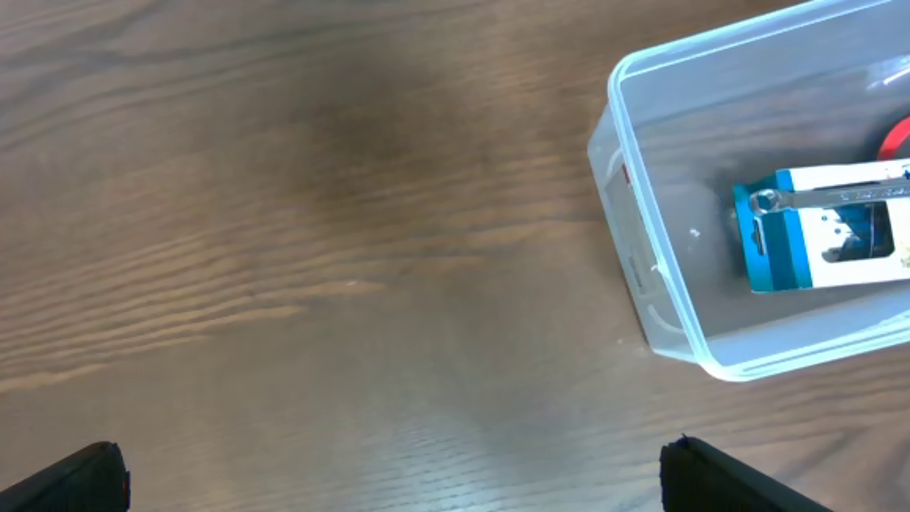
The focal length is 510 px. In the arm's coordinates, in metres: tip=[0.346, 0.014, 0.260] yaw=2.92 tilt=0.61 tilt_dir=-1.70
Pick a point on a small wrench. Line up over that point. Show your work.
Small wrench: at (769, 199)
Going straight down, the gripper lands at: (436, 390)
Error right in the image ≈ 0.214 m
Error up in the image ≈ 0.126 m
Image right, in the arm's axes = (cos(yaw), sin(yaw)) = (cos(2.92), sin(2.92)) = (-0.976, 0.220)
Image up, in the arm's axes = (-sin(yaw), cos(yaw)) = (-0.220, -0.976)
Move = error right · image right + error up · image up = 0.214 · (-0.976, 0.220) + 0.126 · (-0.220, -0.976) = (-0.237, -0.076) m
Goal = tip + move = (0.346, 0.014) + (-0.237, -0.076) = (0.109, -0.062) m
Length of the move = √((-0.237)² + (-0.076)²) = 0.249 m
Already lined up (within 0.02 m)? 0.249 ≥ 0.02, so no
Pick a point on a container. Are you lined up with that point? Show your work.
Container: at (776, 93)
Going straight down, the gripper lands at: (436, 390)
Error right in the image ≈ 0.249 m
Error up in the image ≈ 0.218 m
Image right, in the arm's axes = (cos(yaw), sin(yaw)) = (cos(2.92), sin(2.92)) = (-0.976, 0.220)
Image up, in the arm's axes = (-sin(yaw), cos(yaw)) = (-0.220, -0.976)
Move = error right · image right + error up · image up = 0.249 · (-0.976, 0.220) + 0.218 · (-0.220, -0.976) = (-0.291, -0.158) m
Goal = tip + move = (0.346, 0.014) + (-0.291, -0.158) = (0.055, -0.144) m
Length of the move = √((-0.291)² + (-0.158)²) = 0.331 m
Lined up (within 0.02 m)? 0.331 ≥ 0.02, so no
